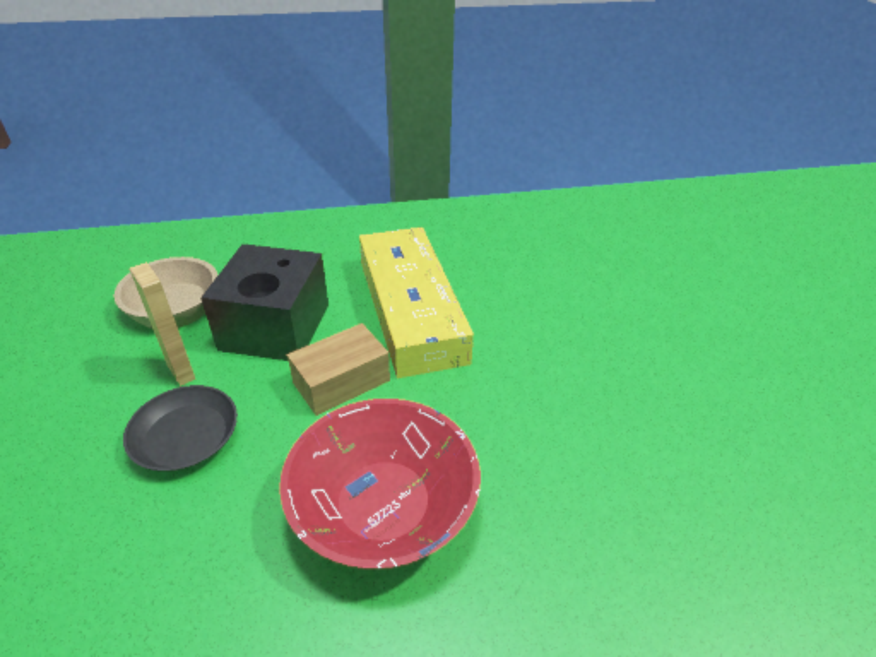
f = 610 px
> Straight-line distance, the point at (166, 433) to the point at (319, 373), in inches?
~4.2 inches
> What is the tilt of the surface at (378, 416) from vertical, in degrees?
~42 degrees
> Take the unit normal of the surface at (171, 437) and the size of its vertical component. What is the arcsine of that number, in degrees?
~90 degrees
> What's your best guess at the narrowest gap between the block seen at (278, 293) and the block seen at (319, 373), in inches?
~0.6 inches
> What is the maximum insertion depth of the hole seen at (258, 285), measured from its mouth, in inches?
~0.7 inches
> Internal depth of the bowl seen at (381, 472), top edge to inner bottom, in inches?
~1.1 inches
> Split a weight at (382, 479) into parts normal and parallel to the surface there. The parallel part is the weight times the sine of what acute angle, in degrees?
~0 degrees
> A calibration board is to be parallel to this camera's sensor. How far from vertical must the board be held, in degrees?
~42 degrees
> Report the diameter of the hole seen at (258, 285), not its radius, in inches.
~1.2 inches
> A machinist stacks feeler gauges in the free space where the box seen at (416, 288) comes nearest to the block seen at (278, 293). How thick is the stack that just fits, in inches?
~1.4 inches
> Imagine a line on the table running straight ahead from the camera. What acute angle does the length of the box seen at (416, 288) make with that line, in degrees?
~16 degrees
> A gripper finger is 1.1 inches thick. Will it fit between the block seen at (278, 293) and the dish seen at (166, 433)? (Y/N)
Y
